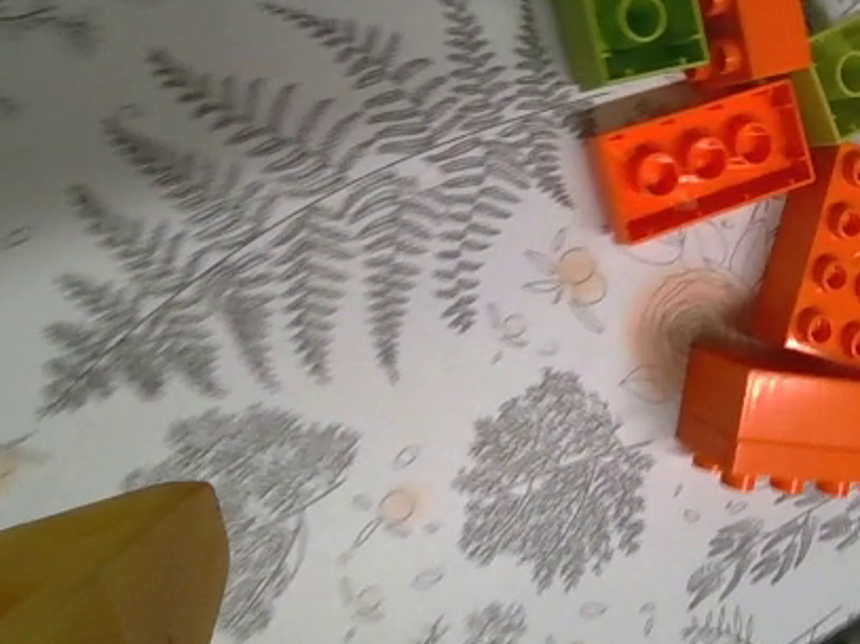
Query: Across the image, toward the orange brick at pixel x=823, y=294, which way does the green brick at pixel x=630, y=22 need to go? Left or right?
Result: Right.
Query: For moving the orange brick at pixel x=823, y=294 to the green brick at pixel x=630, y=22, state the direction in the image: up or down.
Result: Up.
